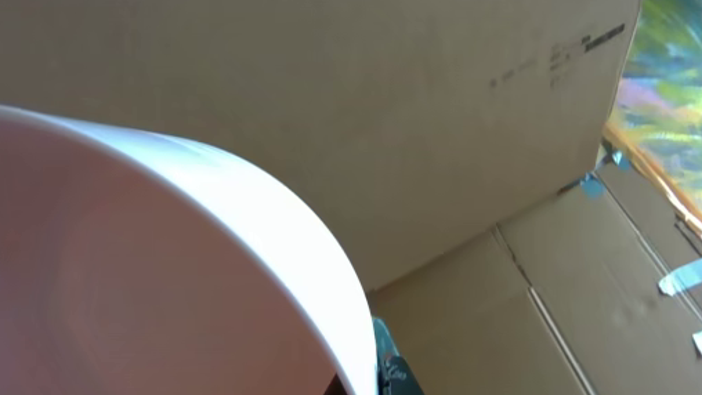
Tell me if point 440,359 is nearer to the camera than 0.5 metres.
Answer:
No.
Check whether the camera can see a bowl.
Answer:
Yes.
Find a cardboard wall. Give the pixel, then the depth in meters.
Answer:
458,90, 0.661 metres
